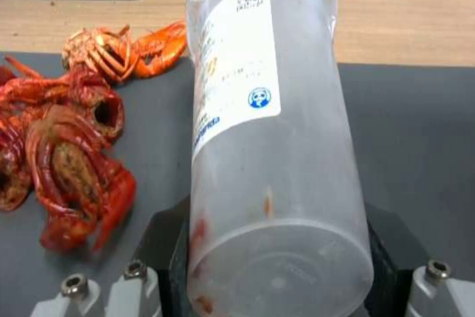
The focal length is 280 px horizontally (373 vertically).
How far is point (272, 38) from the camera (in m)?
0.11
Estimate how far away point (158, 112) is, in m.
0.20
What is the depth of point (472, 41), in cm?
30.7
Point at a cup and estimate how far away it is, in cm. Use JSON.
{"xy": [269, 132], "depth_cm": 9.1}
